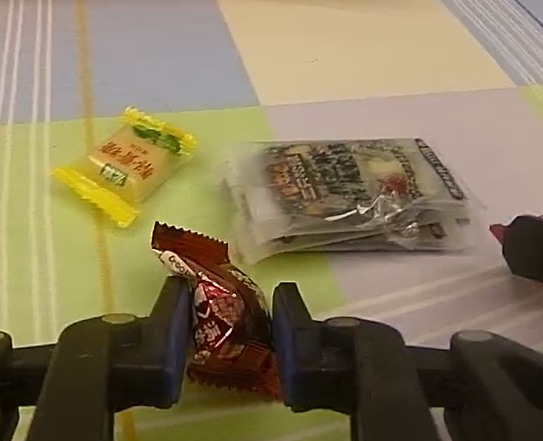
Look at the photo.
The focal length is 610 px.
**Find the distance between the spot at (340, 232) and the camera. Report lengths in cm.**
I'd say 19.0cm.

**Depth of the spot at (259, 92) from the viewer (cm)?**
Estimated at 25.6cm.

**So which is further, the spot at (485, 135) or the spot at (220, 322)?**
The farther one is the spot at (485, 135).

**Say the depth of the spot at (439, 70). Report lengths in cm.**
29.7cm from the camera.

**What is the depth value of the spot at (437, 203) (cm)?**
Approximately 19.9cm.

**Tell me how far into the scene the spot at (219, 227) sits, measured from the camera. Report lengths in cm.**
About 20.3cm.

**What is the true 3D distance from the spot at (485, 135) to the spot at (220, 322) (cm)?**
I get 17.5cm.

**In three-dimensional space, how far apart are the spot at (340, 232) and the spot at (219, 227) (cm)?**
I'd say 4.1cm.

